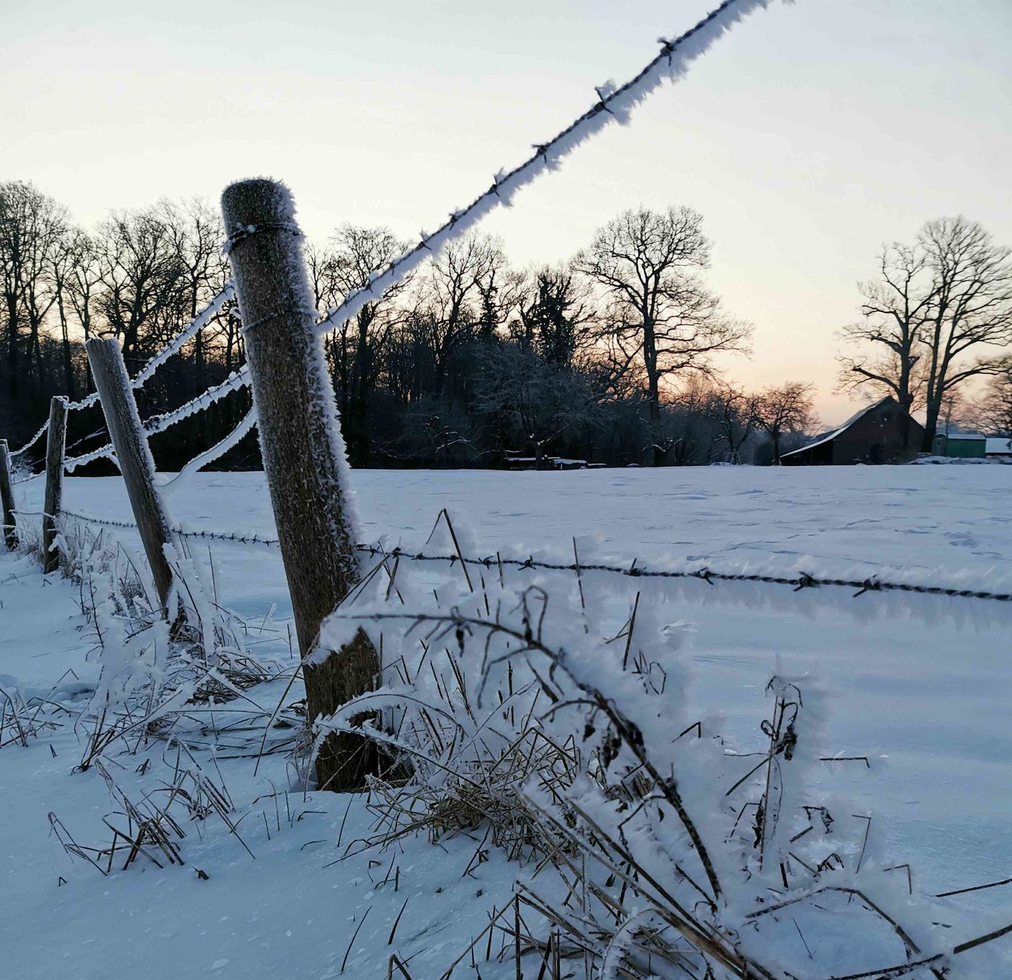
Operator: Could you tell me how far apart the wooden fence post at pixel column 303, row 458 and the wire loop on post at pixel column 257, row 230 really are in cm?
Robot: 41
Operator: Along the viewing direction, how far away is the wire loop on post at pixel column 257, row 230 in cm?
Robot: 157
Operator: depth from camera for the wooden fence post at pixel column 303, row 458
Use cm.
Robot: 155
